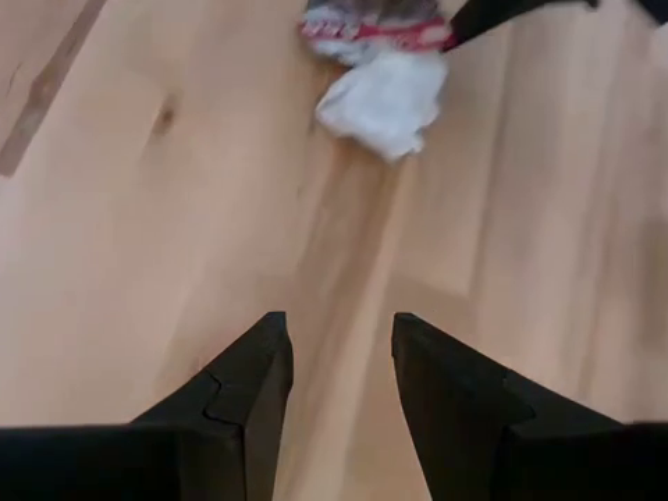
Q1. In the wrist camera image, what side-to-side and up-down translation aligns the tool tip with the trash near (384, 36) (centimeters)? Count left and down as positive.
A1. [-3.3, -8.3]

Q2. Tell me the distance from the viewpoint to the trash near (384, 36). Report lengths in centimeters.
A2. 23.6

